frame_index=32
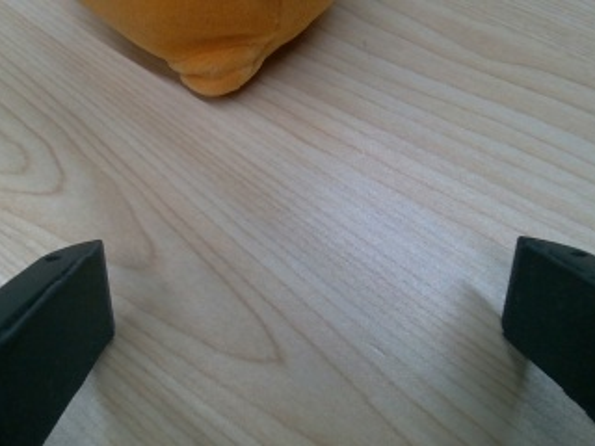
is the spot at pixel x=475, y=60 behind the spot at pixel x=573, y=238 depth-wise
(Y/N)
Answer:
Y
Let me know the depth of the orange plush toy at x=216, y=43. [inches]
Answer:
4.2
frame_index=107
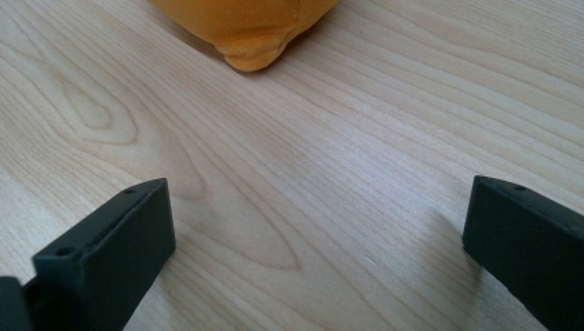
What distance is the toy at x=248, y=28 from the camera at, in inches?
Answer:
4.2
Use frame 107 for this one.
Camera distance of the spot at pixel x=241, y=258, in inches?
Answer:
3.7
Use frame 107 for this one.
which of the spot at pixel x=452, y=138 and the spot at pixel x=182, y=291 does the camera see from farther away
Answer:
spot at pixel x=452, y=138
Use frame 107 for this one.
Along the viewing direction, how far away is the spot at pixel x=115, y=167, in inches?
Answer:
4.3
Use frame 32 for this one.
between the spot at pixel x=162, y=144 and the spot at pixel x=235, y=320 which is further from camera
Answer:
spot at pixel x=162, y=144
